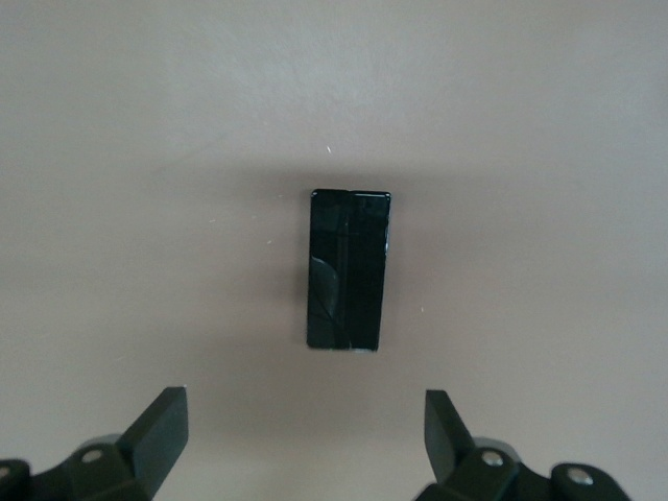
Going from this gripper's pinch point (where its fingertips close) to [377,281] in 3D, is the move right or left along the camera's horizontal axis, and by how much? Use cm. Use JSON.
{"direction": "right", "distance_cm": 4.8}

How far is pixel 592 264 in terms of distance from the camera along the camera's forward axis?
38.9 centimetres

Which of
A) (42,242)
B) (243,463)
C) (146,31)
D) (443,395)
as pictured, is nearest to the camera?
(443,395)

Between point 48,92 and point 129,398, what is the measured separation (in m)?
0.297

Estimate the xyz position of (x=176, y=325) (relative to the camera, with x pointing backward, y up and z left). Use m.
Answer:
(-0.394, -0.071, 0.156)

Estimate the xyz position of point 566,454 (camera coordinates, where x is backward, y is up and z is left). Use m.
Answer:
(-0.454, -0.230, -0.261)

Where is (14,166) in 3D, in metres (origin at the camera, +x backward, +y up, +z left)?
(-0.345, 0.074, 0.278)

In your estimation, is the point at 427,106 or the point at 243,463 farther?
the point at 243,463

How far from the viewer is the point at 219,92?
0.333 meters

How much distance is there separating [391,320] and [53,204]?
1.078 feet

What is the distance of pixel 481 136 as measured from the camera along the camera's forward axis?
1.148 feet

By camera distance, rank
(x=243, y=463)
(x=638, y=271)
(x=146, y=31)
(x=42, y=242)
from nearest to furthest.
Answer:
1. (x=146, y=31)
2. (x=42, y=242)
3. (x=638, y=271)
4. (x=243, y=463)

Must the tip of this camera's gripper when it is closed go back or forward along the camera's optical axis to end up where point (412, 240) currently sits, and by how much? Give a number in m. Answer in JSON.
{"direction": "forward", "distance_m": 0.213}

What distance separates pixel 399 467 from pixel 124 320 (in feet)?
1.095

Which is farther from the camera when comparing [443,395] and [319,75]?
[319,75]

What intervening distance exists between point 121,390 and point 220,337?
12.3 cm

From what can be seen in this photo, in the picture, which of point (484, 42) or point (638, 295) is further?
point (638, 295)

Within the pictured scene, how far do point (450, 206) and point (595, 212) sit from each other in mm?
138

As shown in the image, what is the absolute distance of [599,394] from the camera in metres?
0.433

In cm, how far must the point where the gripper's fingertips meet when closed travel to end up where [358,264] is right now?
21.3

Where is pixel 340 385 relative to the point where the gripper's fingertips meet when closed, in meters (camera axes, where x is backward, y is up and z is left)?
(-0.256, -0.079, -0.015)

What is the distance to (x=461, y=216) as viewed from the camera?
14.61 inches

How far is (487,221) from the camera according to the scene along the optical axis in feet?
1.223

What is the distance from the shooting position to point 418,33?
12.78 inches

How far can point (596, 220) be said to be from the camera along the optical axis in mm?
376

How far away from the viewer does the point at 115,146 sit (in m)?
0.343

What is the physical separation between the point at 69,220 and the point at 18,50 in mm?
139
